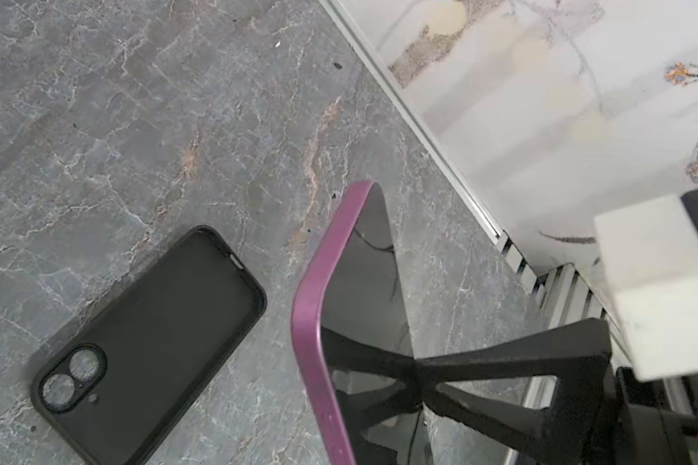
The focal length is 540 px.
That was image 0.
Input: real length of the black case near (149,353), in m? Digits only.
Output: 0.151
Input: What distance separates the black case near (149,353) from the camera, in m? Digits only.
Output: 0.326
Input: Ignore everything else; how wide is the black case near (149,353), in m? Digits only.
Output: 0.077
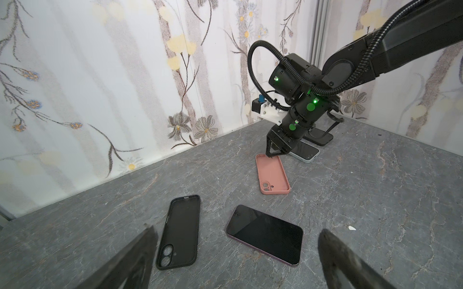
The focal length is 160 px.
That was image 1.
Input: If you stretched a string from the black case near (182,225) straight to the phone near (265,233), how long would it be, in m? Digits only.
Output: 0.182
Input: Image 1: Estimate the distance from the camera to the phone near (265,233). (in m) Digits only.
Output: 0.325
